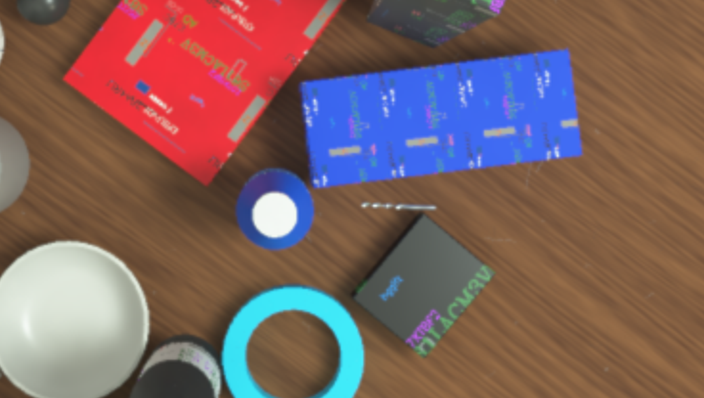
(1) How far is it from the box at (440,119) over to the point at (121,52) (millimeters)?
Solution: 256 mm.
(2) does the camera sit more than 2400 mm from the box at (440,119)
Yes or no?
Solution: No.
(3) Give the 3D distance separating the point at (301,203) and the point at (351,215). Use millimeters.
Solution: 130 mm.
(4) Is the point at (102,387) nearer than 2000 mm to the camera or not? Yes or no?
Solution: Yes.
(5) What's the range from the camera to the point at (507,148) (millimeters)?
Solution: 982 mm.
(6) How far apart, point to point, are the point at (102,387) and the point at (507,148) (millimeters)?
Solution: 364 mm.
